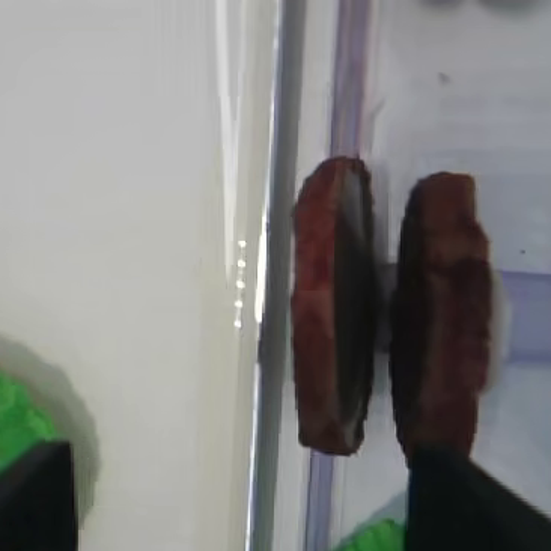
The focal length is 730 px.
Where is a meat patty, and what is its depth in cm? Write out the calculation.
Location: (336, 282)
Edge pixels: (334, 158), (334, 453)
Apparent span = 453 - 158 = 295 px
Real span: about 8.3 cm
Distance = focal length * real span / apparent span = 730 * 8.3 / 295 = 20.5 cm
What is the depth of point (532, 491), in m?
0.287
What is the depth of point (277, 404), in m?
0.290
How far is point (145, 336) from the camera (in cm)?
28.9
